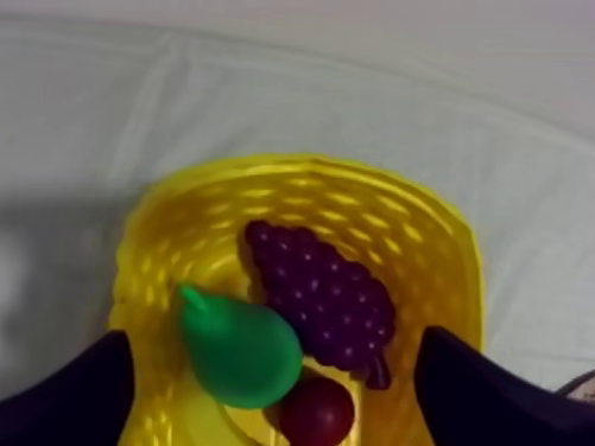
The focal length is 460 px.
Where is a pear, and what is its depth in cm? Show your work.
Pixel: (239, 349)
Endpoints: (183, 338), (299, 371)
Apparent size = sqrt((299 - 183)^2 + (371 - 338)^2) = 121 px
Actual size: about 7.4 cm
Depth = focal length * actual size / apparent size = 460 * 7.4 / 121 = 28.1 cm
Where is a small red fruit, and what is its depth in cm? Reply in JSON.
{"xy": [316, 408], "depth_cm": 25.9}
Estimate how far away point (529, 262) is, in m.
0.372
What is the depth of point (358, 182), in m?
0.266
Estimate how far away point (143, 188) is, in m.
0.358
